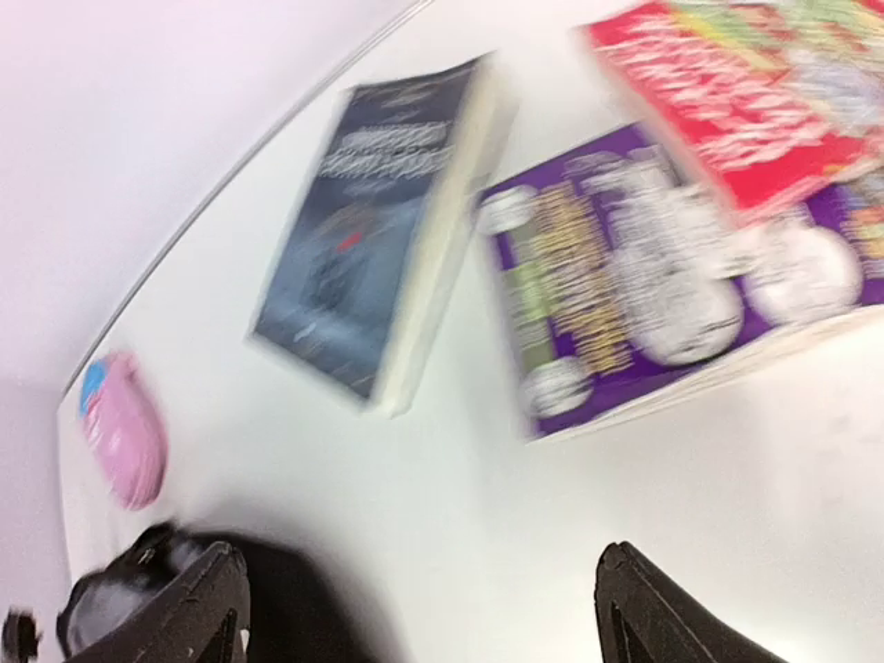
(1) Which half of the picture would contain the red book near (746, 97), right or left, after a flip that keeps the top and bottom edges where they are?
Solution: Left.
(2) If the photo were mistakenly rotated 180 degrees and then flipped left-to-right, which side of centre would the purple book near (651, 278) be on, right or left?
Solution: Right.
(3) Pulling the purple book near (651, 278) toward the side edge of the photo it's closest to: left or right?
Solution: Right.
(4) To centre the red book near (746, 97) by trimming the frame, which side should I trim, left or right?
Solution: Left.
